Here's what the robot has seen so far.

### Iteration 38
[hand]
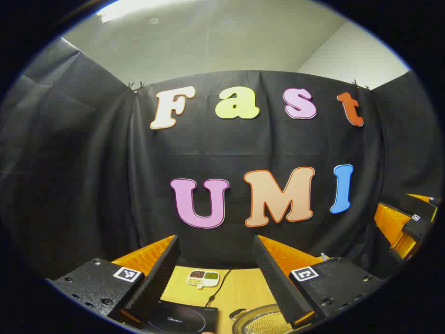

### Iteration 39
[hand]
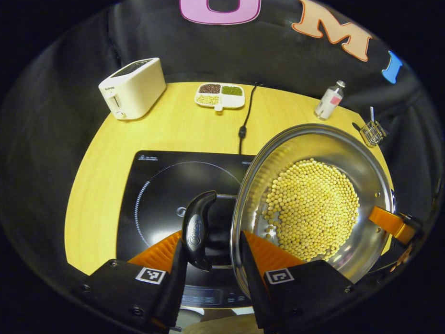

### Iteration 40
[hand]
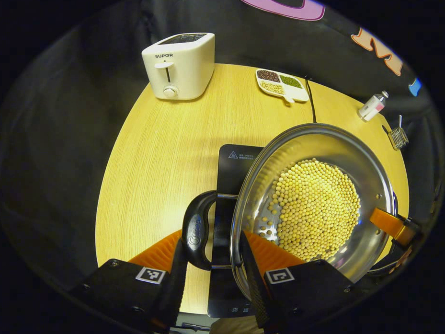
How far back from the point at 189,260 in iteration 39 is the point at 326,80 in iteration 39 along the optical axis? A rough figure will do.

290 millimeters

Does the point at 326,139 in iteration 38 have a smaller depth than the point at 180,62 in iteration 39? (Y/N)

N

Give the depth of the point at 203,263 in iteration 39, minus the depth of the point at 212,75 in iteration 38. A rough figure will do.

-623 millimeters

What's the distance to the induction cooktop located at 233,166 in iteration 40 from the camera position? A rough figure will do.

219 millimeters

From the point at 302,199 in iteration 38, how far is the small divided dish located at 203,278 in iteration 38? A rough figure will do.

643 millimeters

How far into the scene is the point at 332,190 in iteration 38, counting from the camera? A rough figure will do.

615 millimeters

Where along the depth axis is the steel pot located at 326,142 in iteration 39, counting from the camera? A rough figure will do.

177 millimeters

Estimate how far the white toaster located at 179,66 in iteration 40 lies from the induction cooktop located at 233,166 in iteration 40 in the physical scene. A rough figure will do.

240 millimeters

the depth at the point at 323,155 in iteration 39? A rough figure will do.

197 millimeters

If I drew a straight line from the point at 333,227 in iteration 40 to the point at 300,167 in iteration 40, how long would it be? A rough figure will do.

119 millimeters

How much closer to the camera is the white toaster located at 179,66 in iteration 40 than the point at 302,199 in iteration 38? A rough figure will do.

392 millimeters

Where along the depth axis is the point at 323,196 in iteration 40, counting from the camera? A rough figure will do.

189 millimeters

